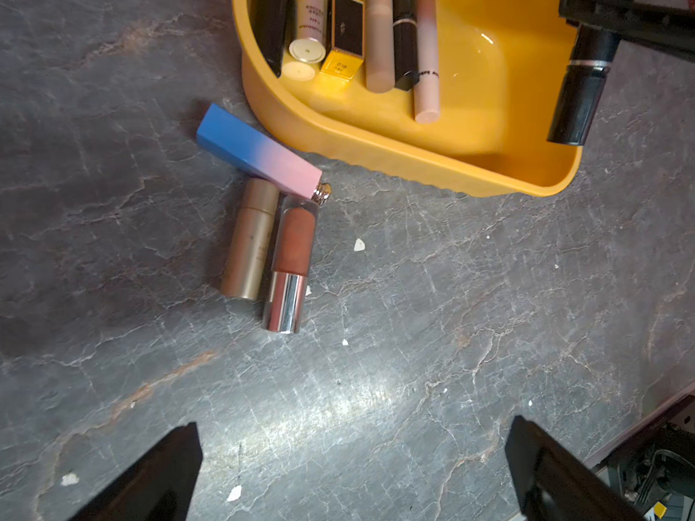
How far is the storage box located at [395, 155] from where the picture was taken, in centimetres? Answer in JSON.
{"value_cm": 17.3}
How far off is the black lipstick located at [578, 95] from whoever took this picture, in centimetres? Answer in JSON.
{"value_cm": 17.5}
Looking at this photo, what's the depth of the surface at [180, 227], in centimetres? Answer in JSON.
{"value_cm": 18.6}
In this picture, how far from the camera is the surface at [470, 424], in centimetres? Answer in JSON.
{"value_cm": 26.7}
Who's farther from the camera here, the surface at [546, 456] or the surface at [621, 194]? Answer in JSON.
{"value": "surface at [621, 194]"}
How far does the camera sit from the surface at [379, 413], in centimetres? Answer in JSON.
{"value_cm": 23.3}
Need the closer of the surface at [689, 89] and the surface at [192, 133] to the camera. Answer in JSON.
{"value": "surface at [192, 133]"}
